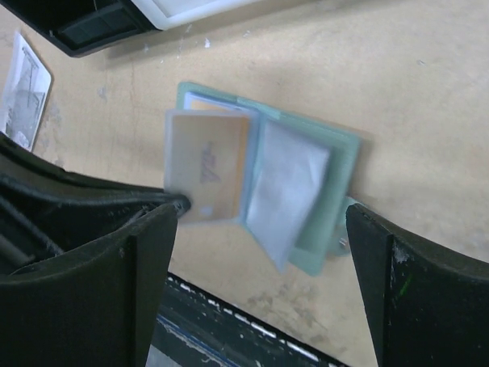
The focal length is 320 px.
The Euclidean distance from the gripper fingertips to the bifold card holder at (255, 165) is 9.0 centimetres.
